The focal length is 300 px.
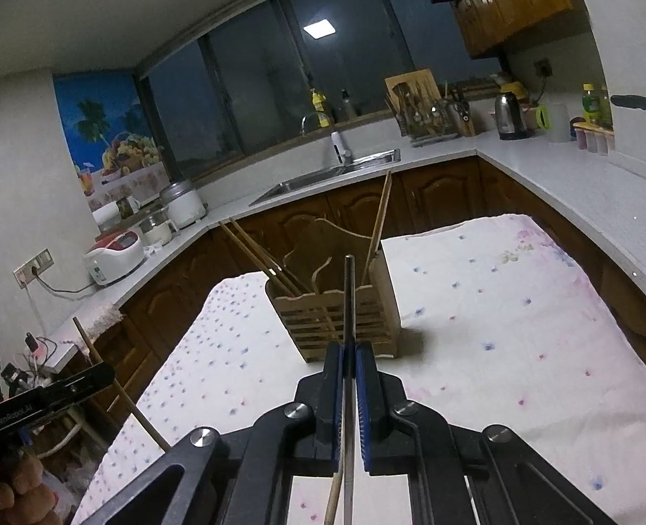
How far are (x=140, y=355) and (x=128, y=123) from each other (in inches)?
73.45

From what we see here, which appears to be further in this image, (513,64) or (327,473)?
(513,64)

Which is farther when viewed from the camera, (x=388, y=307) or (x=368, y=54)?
(x=368, y=54)

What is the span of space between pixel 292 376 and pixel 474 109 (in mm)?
1797

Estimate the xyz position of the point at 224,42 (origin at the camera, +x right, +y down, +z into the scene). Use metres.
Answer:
(-0.780, -1.664, 1.777)

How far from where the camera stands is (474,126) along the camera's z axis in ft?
5.015

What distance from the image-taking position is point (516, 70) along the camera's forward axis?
1.346 metres

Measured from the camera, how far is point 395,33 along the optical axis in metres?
1.543

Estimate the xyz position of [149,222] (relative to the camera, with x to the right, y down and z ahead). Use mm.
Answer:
(-1026, -242, 1580)

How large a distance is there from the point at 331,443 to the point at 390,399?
2.2 centimetres

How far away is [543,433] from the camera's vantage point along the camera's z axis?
0.662 ft

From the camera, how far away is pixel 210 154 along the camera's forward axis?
2.219m

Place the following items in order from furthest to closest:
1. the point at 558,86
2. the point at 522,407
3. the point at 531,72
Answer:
the point at 531,72 → the point at 558,86 → the point at 522,407

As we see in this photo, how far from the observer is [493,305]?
1.281 feet

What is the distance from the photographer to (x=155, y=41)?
1.634 meters

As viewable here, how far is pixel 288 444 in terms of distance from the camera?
0.064 meters

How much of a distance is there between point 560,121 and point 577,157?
11.91 inches
